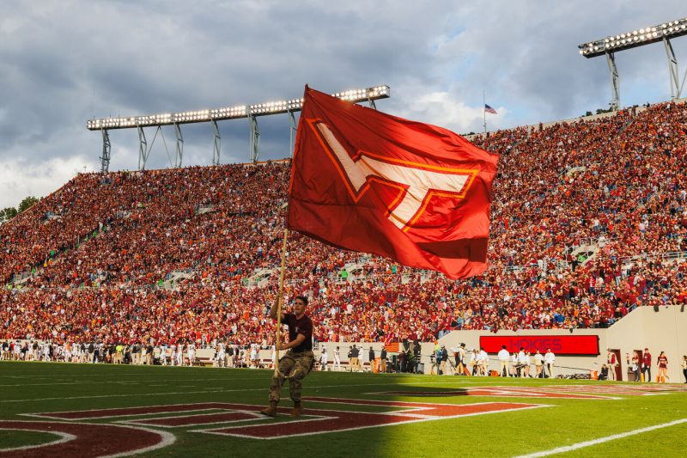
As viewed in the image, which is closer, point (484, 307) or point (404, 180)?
point (404, 180)

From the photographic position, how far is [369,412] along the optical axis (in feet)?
34.9

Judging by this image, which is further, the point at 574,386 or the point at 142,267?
the point at 142,267

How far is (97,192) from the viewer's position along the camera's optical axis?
68.1 meters

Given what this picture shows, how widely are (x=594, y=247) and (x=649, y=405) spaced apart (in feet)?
74.3

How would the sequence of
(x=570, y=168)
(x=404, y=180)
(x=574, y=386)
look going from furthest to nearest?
(x=570, y=168), (x=574, y=386), (x=404, y=180)

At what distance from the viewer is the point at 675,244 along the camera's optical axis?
102 feet

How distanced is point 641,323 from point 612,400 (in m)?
15.7

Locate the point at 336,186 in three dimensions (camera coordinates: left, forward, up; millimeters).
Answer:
(122, 11375, 701)

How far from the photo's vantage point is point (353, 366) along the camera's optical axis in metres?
33.9

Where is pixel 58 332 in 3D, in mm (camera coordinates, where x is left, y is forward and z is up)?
(20343, 48812, -7425)

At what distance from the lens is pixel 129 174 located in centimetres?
6994

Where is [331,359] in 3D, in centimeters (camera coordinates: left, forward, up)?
(67, 3672, -702)

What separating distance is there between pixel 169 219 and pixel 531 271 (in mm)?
35289

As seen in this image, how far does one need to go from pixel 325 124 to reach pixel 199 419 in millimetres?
5225

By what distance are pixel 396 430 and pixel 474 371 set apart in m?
23.9

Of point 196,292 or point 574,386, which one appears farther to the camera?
point 196,292

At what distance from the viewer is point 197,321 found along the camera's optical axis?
44500 mm

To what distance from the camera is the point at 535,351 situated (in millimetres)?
30562

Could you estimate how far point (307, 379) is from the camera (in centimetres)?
2305

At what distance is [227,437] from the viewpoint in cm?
743

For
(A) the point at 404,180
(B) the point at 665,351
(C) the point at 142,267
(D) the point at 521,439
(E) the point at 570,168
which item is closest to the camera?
(D) the point at 521,439

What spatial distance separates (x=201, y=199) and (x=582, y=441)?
55.9 m
